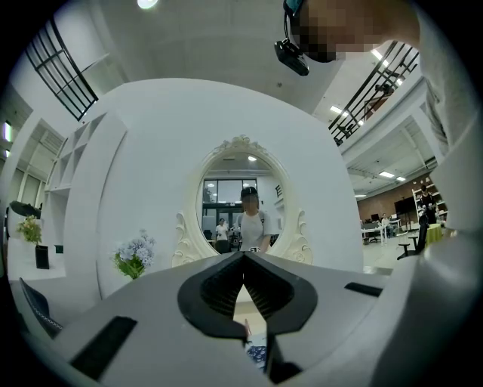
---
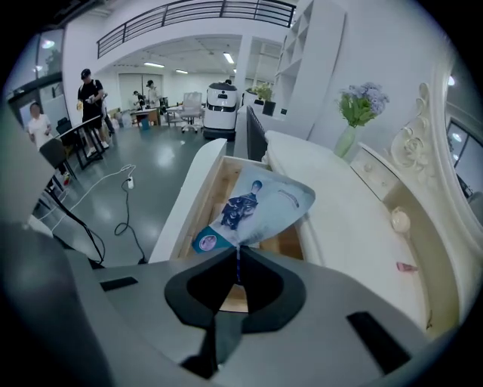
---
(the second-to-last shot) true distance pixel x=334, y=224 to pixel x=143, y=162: 1252 mm
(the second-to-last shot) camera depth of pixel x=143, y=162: 586 mm
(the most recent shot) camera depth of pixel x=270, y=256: 83 mm
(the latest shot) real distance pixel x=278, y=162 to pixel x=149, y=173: 1830 mm
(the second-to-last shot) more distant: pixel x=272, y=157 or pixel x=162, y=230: pixel x=272, y=157
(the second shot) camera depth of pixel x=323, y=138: 651 mm
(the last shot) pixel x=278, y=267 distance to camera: 66 mm
